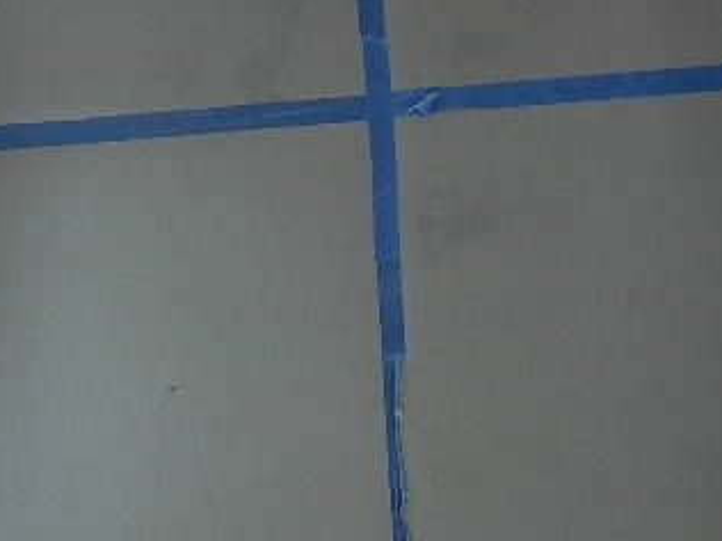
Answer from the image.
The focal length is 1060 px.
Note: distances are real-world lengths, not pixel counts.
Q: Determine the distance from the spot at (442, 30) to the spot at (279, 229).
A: 10.1 cm
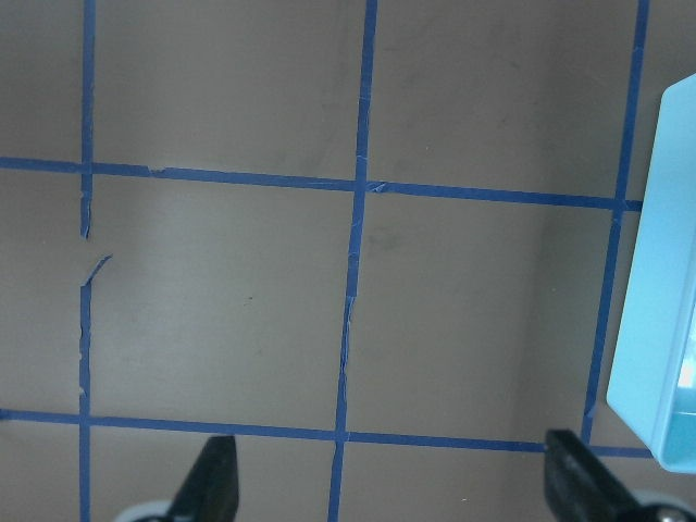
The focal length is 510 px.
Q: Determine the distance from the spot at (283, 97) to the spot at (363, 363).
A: 25.5 cm
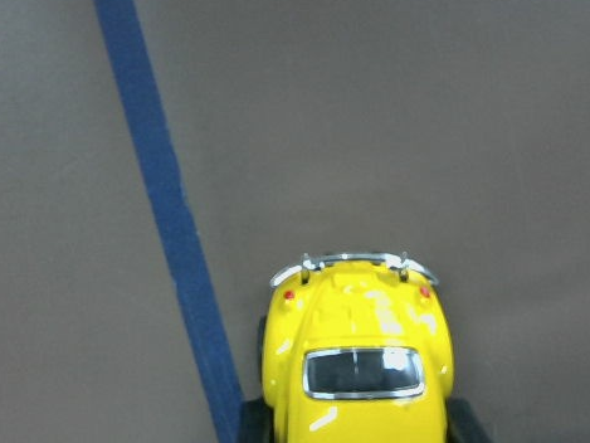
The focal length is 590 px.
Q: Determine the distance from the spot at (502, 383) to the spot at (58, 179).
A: 13.4 cm
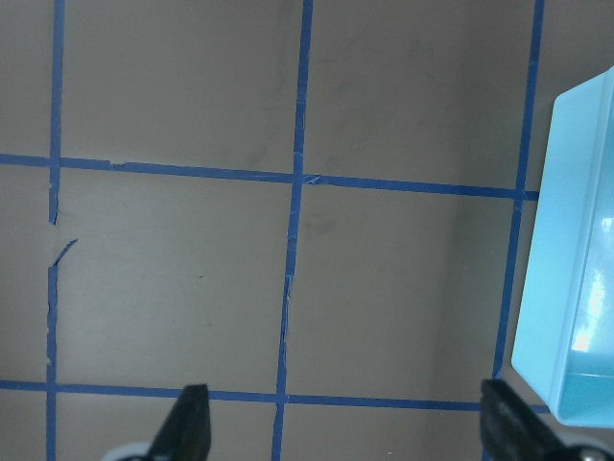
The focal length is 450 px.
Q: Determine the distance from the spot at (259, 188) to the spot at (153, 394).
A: 25.0 cm
